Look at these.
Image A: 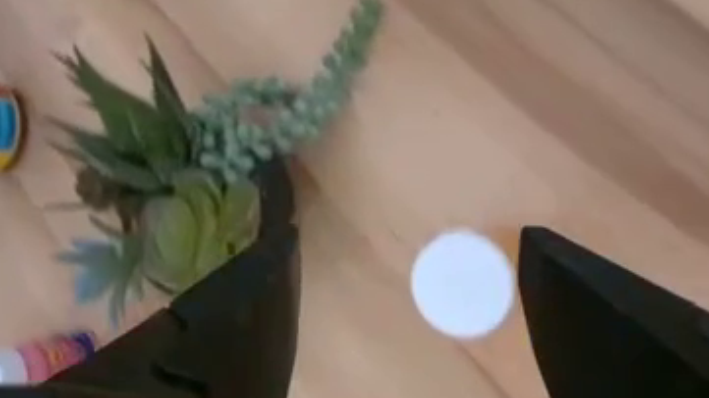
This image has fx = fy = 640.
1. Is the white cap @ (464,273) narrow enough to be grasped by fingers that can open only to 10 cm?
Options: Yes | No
Yes
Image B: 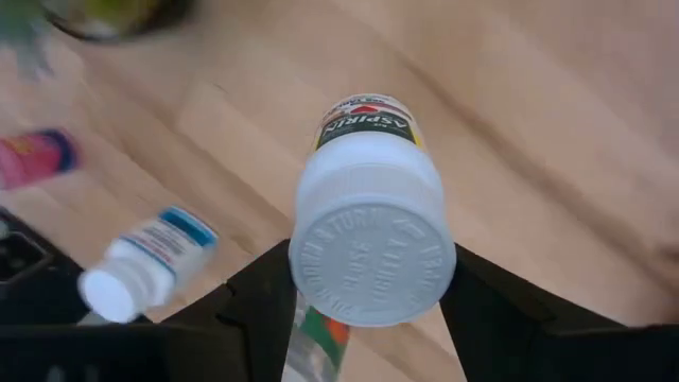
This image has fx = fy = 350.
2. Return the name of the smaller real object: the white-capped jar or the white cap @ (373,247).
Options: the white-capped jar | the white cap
the white cap
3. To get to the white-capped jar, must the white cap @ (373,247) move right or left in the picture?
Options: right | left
left
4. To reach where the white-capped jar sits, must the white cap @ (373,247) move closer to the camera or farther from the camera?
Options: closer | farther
farther
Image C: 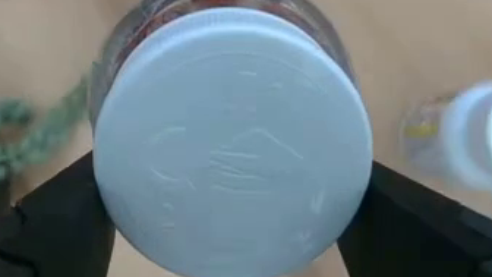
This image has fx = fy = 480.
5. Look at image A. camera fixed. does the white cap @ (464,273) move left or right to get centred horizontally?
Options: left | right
left
